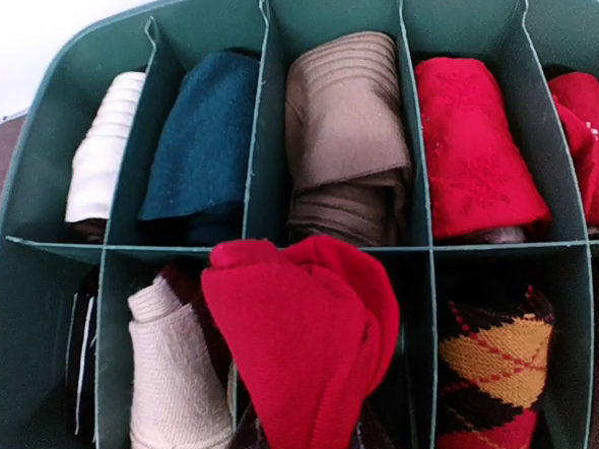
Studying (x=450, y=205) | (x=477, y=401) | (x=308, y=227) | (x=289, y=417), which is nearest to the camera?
(x=289, y=417)

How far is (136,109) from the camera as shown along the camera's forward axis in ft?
0.45

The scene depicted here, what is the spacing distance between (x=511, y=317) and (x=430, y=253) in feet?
0.10

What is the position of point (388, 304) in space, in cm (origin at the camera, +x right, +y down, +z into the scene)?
(2.3, 2.0, 8.5)

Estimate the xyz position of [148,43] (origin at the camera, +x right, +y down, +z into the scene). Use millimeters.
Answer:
(-79, -94, 151)

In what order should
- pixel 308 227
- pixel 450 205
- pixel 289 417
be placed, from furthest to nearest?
1. pixel 308 227
2. pixel 450 205
3. pixel 289 417

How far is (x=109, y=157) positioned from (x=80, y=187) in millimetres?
20

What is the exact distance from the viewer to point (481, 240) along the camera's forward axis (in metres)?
0.11

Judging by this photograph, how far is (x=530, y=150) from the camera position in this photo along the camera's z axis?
0.12 m

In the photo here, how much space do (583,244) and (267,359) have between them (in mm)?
106

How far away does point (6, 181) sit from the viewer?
12.3 cm

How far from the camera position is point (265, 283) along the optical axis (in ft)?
0.23

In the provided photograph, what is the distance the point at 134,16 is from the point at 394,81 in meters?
0.13

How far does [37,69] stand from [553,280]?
39.7cm

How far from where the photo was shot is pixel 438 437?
97mm

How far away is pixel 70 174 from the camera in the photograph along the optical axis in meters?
0.16

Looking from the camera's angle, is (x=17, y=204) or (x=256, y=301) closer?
(x=256, y=301)

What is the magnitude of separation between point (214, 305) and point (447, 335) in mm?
74

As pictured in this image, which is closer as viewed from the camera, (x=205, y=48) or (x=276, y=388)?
(x=276, y=388)

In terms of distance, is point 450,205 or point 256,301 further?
point 450,205

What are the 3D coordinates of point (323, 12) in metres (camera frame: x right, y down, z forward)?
(0.011, -0.097, 0.137)

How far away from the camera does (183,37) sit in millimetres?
151

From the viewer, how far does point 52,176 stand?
0.479ft
